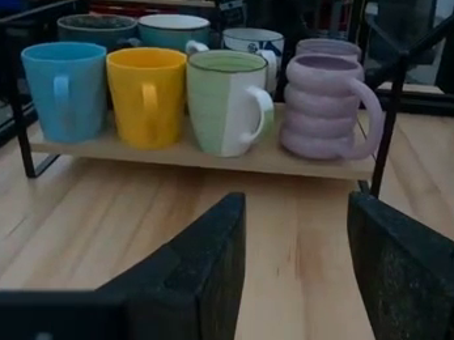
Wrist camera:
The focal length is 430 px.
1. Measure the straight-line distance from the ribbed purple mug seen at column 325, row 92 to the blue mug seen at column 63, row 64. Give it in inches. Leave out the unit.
10.7
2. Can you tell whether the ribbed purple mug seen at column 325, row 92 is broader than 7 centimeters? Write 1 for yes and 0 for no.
1
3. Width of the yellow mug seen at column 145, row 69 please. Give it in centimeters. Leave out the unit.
7.5
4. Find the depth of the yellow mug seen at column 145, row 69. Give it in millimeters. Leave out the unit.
431
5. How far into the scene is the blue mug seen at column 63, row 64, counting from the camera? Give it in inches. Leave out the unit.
17.1
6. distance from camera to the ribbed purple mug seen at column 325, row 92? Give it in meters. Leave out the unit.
0.445
